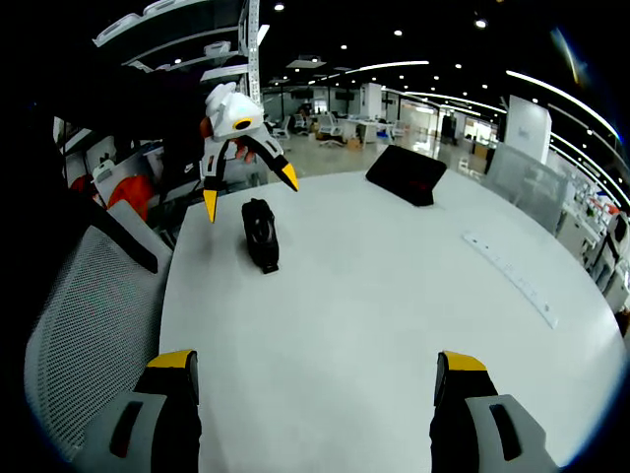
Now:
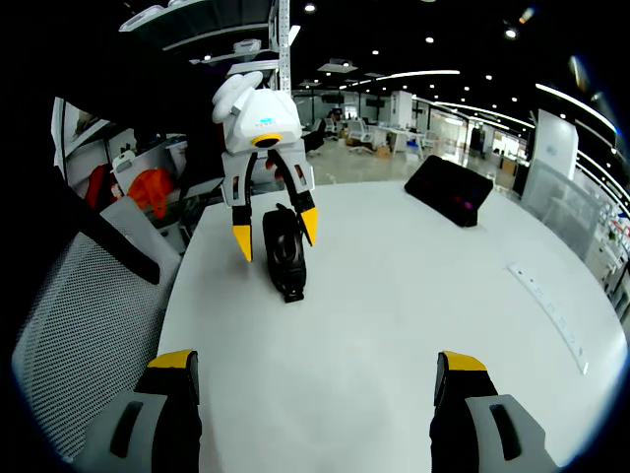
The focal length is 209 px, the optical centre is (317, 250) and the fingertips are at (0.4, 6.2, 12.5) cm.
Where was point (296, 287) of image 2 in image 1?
[271, 261]
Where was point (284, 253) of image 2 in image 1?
[261, 233]
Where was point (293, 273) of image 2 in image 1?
[270, 250]
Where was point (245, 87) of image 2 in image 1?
[227, 91]
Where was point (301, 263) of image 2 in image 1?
[274, 240]
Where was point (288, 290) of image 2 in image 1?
[265, 263]
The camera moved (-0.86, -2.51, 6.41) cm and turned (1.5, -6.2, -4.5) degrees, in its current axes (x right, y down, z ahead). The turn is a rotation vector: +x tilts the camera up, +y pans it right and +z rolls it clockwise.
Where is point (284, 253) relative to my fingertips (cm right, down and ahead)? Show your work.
Match in image 1: (261, 233)
Lens distortion: small
Corrected for the turn = (261, 233) rotated by (-1.5, 6.2, 4.5) degrees = (286, 235)
Parallax in y = 235 - 253 = -18 px
Pixels from centre = 235 - 250 = -15 px
Depth = (focal length · move down - pixels from centre · move ahead) / parallax = (209 · (-2.51) - (-15) · 6.41) / (-18) = (-524.59 - (-96.15)) / (-18) = -428.44 / (-18) = 23.8 cm
Right of the camera = (x - centre x) · depth / focal length = (284 - 317) · 23.8 / 209 = -3.8 cm
Down from the camera = (y - centre y) · depth / focal length = (253 - 250) · 23.8 / 209 = 0.3 cm
From the fingertips = (right, down, depth) - fingertips = (-3.8, 0.3, 23.8) - (0.4, 6.2, 12.5) = (-4.2, -5.9, 11.3) cm
Between the fingers? no
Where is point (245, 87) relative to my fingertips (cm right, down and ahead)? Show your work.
Match in image 1: (227, 91)
Lens distortion: too large to triangulate
Depth by eye ≈ 15.1 cm
Right of the camera ≈ -7.1 cm
Down from the camera ≈ -16.2 cm
From the fingertips = (right, down, depth) - fingertips = (-7.1, -16.2, 15.1) - (0.4, 6.2, 12.5) = (-7.5, -22.4, 2.6) cm
Between the fingers? no
